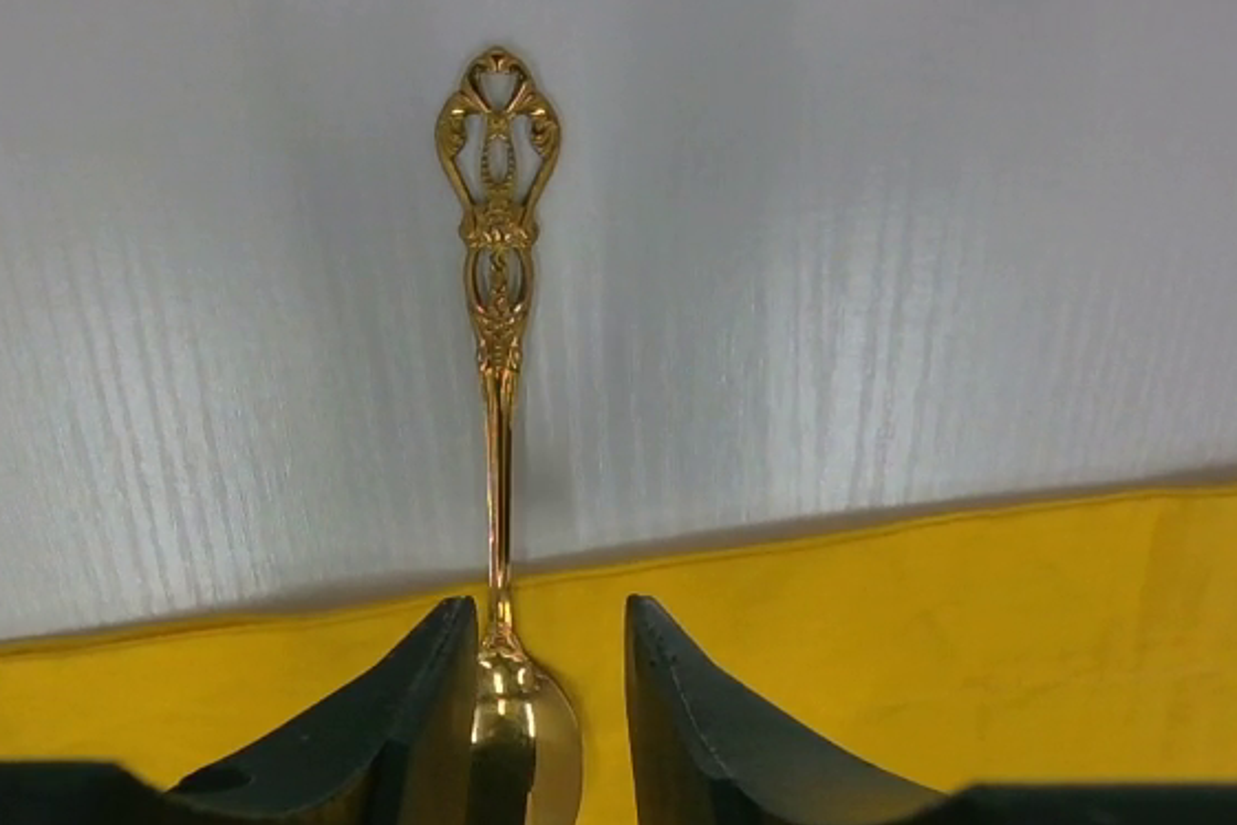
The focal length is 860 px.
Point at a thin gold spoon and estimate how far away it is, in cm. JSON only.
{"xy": [523, 788], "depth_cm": 17.7}
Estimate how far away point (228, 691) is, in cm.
18.2
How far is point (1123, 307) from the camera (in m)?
0.156
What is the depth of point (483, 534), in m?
0.171
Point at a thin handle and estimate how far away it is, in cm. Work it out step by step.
Pixel: (499, 208)
Opposite edges: (498, 49), (498, 638)
Size in the image = 638 - 49 = 589 px
Actual size: about 10.8 cm
Distance from the camera = focal length * actual size / size in the image = 860 * 10.8 / 589 = 15.8 cm
